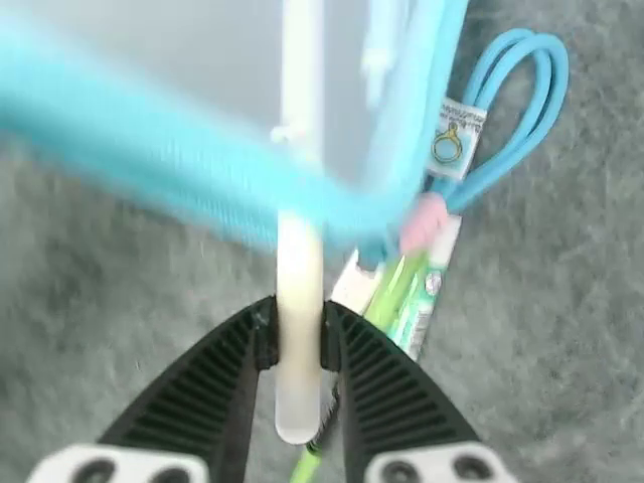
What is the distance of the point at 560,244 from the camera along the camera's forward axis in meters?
0.212

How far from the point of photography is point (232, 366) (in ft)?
0.327

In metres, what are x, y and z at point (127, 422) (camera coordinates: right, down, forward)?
(-0.036, 0.032, 0.081)

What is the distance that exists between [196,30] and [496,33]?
0.124m

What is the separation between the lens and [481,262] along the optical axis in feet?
0.697

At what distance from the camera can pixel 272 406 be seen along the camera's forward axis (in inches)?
8.75

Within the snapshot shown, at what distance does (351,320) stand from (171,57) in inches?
5.19

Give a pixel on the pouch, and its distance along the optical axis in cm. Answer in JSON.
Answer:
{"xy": [152, 60], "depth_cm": 18.1}

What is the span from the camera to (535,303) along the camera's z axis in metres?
0.218

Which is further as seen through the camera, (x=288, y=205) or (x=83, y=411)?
(x=83, y=411)

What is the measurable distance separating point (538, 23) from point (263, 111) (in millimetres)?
122

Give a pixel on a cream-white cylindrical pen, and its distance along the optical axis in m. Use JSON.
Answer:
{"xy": [299, 382], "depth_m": 0.129}

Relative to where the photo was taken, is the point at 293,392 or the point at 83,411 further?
the point at 83,411

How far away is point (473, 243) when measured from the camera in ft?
0.690

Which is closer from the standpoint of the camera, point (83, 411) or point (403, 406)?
point (403, 406)

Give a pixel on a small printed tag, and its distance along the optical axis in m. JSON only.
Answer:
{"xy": [458, 136], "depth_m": 0.199}

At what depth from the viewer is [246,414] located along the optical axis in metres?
0.100

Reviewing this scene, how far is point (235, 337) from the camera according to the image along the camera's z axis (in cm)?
10.9

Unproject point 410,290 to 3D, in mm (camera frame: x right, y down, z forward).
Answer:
(33, 21, 193)

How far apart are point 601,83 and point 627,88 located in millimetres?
12
